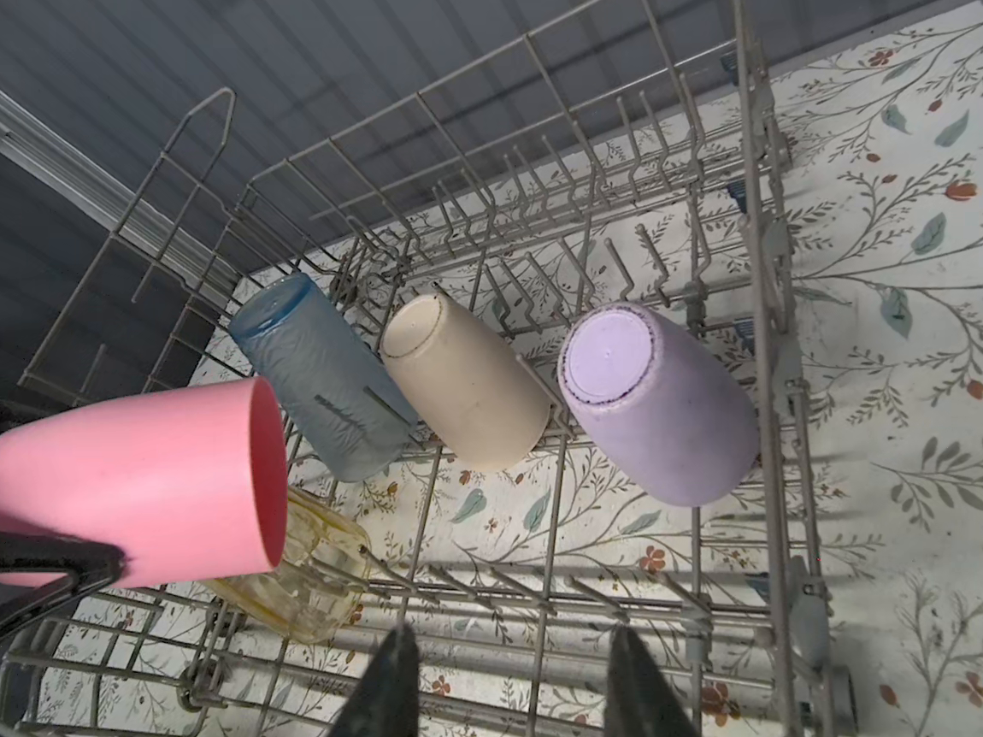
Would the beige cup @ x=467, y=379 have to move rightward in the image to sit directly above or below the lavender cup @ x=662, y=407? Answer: yes
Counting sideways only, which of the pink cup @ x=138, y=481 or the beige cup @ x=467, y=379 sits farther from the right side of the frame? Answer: the pink cup
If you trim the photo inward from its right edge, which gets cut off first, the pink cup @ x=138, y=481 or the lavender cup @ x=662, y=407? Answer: the lavender cup
